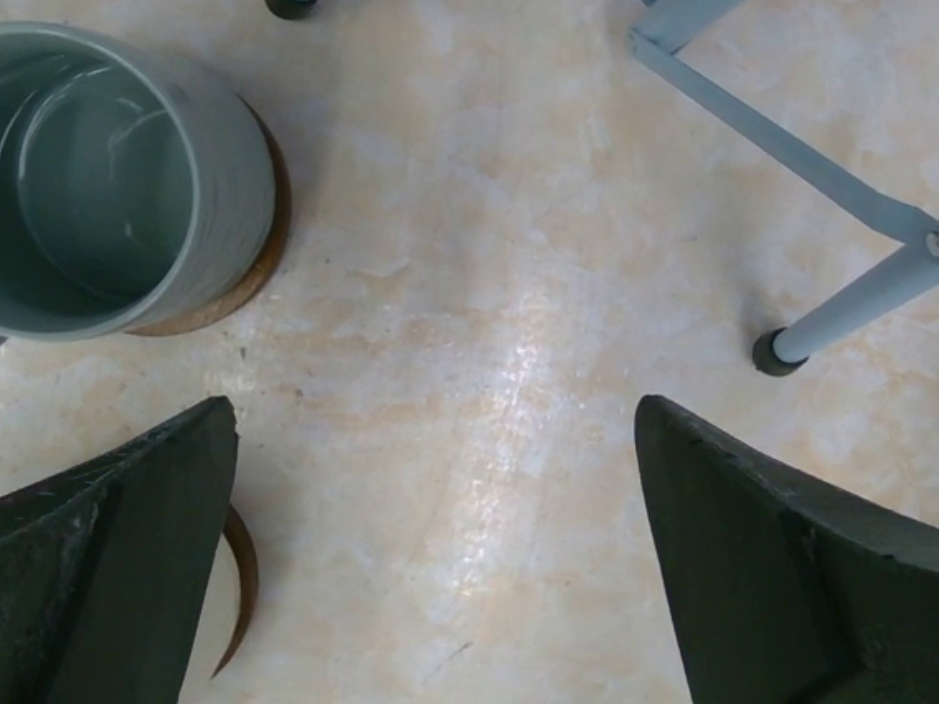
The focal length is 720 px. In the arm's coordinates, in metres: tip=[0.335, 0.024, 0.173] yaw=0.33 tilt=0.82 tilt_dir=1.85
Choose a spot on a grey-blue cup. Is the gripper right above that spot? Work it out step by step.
Grey-blue cup: pixel (51, 178)
Spot straight below the gripper: (420, 341)
Gap right in the image ≈ -0.142 m
Gap up in the image ≈ 0.064 m
Image right, in the arm's axes = (cos(yaw), sin(yaw)) = (cos(0.33), sin(0.33)) = (0.946, 0.324)
Image up, in the arm's axes = (-sin(yaw), cos(yaw)) = (-0.324, 0.946)
Move = gap right × image right + gap up × image up = -0.142 × (0.946, 0.324) + 0.064 × (-0.324, 0.946) = (-0.155, 0.015) m
New position = tip + move = (0.335, 0.024) + (-0.155, 0.015) = (0.180, 0.039) m
Distance to move = √((-0.155)² + 0.015²) = 0.156 m
Lined up (within 0.02 m)? 0.156 ≥ 0.02, so no
